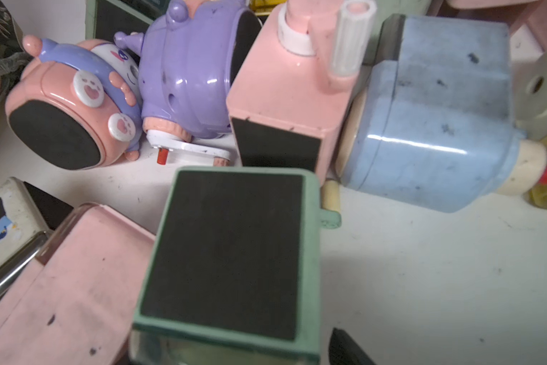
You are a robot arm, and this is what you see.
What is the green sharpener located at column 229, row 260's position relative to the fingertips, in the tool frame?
left: 5 mm / up: 44 mm / back: 7 mm
